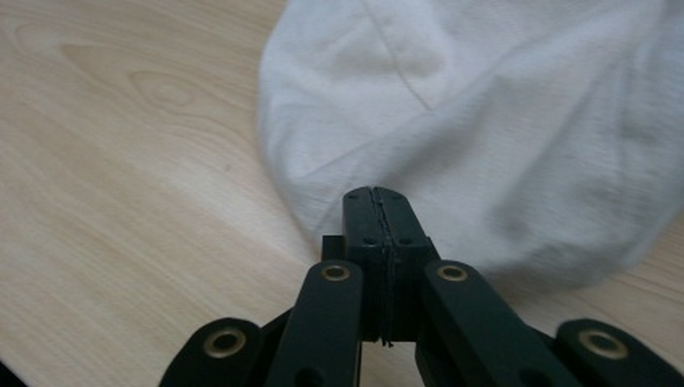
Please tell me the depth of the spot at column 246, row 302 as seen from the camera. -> About 135 millimeters.
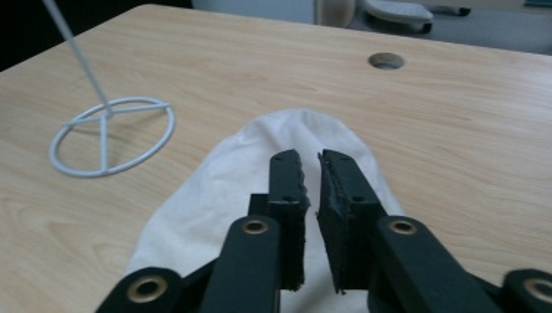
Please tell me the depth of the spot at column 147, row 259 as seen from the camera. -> About 229 millimeters.
